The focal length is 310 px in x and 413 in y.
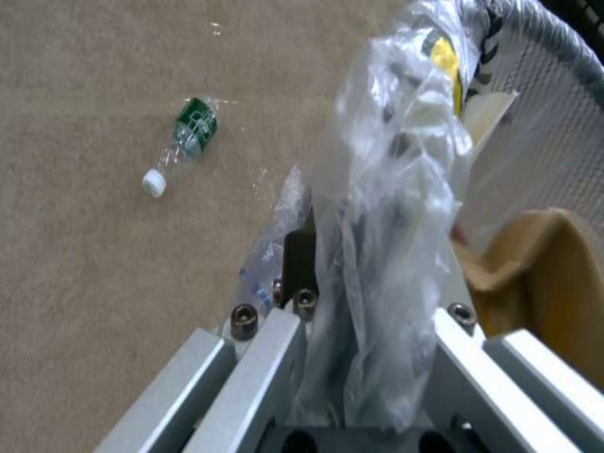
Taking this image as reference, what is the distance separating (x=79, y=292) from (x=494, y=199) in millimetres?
483

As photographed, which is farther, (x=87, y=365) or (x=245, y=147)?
(x=245, y=147)

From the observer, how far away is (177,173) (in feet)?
1.75

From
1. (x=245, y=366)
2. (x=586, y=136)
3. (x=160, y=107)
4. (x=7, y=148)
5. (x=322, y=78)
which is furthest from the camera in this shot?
(x=322, y=78)

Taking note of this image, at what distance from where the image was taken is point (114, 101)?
53.8 centimetres

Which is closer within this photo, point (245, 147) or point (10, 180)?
point (10, 180)

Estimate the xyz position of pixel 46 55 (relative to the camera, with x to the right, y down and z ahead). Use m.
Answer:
(-0.439, -0.216, 0.520)

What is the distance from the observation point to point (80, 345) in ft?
1.28

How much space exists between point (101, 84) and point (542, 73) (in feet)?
2.06

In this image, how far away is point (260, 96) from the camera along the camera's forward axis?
26.92 inches

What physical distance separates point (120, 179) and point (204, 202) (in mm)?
133

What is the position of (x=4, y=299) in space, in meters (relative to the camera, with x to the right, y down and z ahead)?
(-0.372, 0.071, 0.378)

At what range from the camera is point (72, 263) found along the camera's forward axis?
1.382 feet

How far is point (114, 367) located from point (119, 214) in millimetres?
172

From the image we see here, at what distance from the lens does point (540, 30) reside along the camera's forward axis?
0.13 meters

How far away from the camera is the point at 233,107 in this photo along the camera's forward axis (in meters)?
0.64

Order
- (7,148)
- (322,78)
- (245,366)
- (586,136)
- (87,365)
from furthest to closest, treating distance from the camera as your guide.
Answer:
1. (322,78)
2. (7,148)
3. (87,365)
4. (586,136)
5. (245,366)

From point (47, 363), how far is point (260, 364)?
0.44 meters

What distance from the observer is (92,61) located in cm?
55.0

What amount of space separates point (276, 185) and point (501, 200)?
0.46 metres

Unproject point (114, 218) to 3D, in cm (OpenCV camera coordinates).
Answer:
(-28.7, -0.7, 46.6)

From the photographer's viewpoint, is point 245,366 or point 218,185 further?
point 218,185

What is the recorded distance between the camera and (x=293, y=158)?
0.65m
